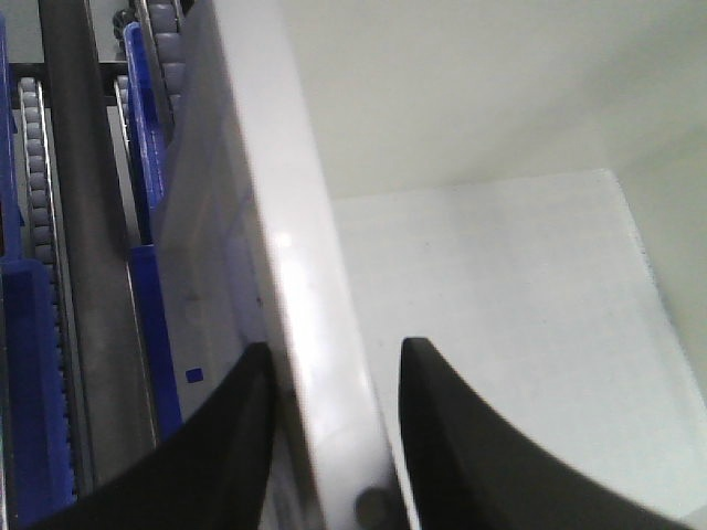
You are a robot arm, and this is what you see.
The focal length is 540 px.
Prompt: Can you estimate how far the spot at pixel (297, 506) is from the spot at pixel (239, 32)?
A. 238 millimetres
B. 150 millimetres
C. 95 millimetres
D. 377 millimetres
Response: C

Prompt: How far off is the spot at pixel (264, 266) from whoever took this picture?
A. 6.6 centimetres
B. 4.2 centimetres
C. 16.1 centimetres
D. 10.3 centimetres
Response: D

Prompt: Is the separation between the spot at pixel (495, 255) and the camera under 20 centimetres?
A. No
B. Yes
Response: A

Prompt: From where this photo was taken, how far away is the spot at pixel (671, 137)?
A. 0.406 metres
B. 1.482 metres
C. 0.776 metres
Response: A

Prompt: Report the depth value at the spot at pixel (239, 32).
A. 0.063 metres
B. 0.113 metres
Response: B

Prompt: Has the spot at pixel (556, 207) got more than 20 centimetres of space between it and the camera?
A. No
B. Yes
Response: B

